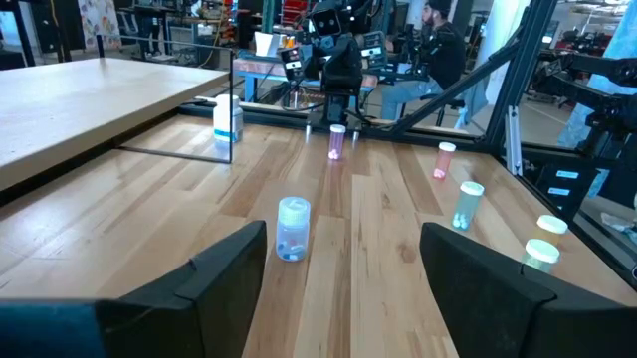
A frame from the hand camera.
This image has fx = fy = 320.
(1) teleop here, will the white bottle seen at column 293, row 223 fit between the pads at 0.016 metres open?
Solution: no
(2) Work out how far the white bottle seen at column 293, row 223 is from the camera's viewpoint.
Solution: The camera is 31.6 centimetres from the white bottle seen at column 293, row 223.
